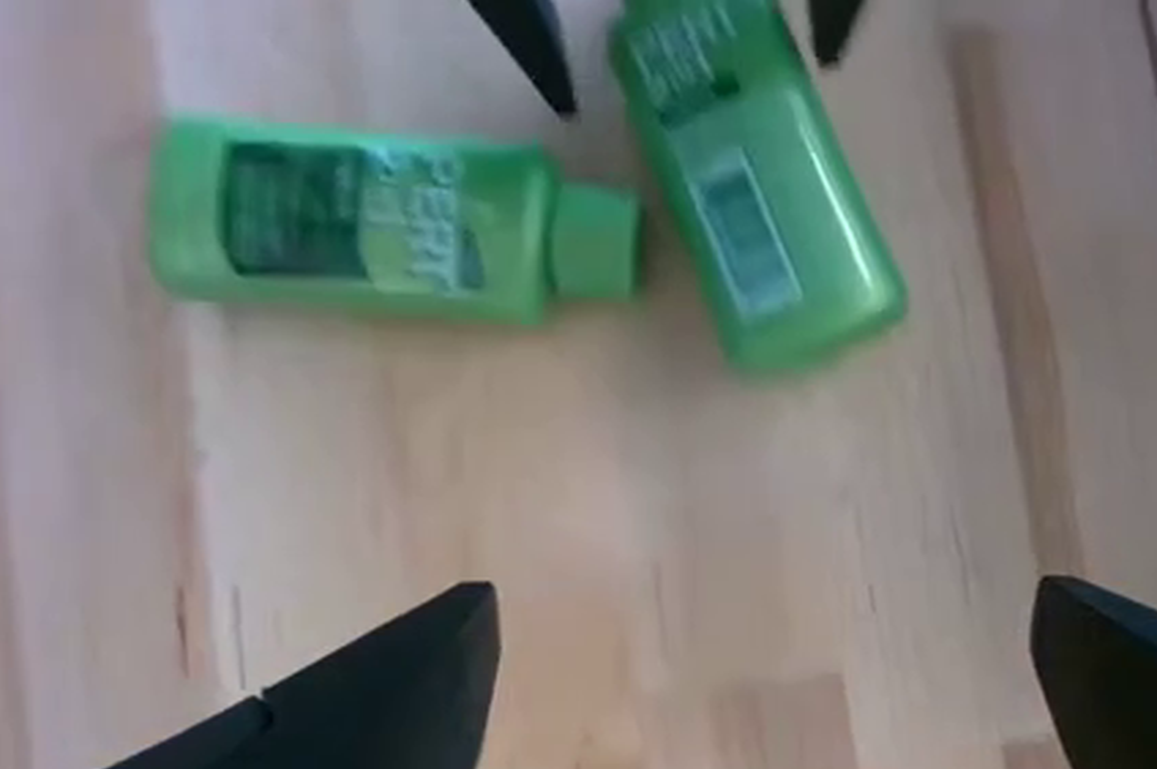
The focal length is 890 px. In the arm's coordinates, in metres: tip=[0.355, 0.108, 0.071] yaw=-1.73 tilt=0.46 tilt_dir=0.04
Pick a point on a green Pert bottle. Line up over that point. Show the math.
Green Pert bottle: at (800, 276)
Going straight down, the gripper lands at: (791, 603)
Gap right in the image ~ 0.002 m
Gap up in the image ~ 0.062 m
Image right, in the arm's axes = (cos(yaw), sin(yaw)) = (cos(-1.73), sin(-1.73)) = (-0.159, -0.987)
Image up, in the arm's axes = (-sin(yaw), cos(yaw)) = (0.987, -0.159)
Move = gap right * image right + gap up * image up = 0.002 * (-0.159, -0.987) + 0.062 * (0.987, -0.159) = (0.061, -0.012) m
Goal = tip + move = (0.355, 0.108) + (0.061, -0.012) = (0.416, 0.096) m
Distance to move = sqrt(0.061**2 + (-0.012)**2) = 0.062 m
Lined up before moving (within 0.02 m)? 0.062 >= 0.02, so no
